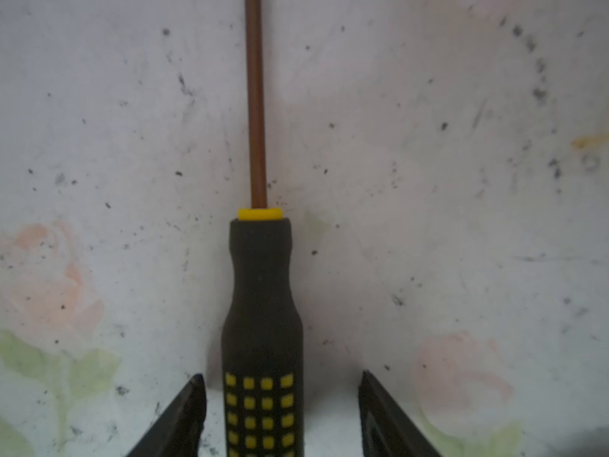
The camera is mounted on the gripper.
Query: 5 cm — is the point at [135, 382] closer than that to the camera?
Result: no
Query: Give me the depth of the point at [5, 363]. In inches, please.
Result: About 3.5 in.
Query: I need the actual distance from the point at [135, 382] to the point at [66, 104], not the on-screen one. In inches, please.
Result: The distance is about 3.8 in.
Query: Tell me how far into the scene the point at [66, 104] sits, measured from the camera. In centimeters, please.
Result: About 7.8 cm.
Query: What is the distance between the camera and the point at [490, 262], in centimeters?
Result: 9.0 cm or so.
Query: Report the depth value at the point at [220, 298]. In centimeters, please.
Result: Approximately 8.9 cm.
